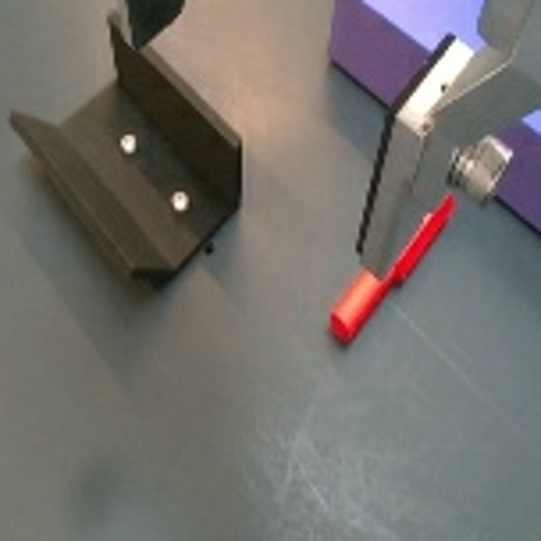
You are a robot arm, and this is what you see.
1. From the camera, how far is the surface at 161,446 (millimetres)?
291 mm
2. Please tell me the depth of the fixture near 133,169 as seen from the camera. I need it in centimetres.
35.2 cm
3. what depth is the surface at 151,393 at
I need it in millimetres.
302 mm
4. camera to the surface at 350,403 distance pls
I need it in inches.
12.1 in
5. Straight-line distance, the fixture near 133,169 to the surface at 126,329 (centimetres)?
8.3 cm
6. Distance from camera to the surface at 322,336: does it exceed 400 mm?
no
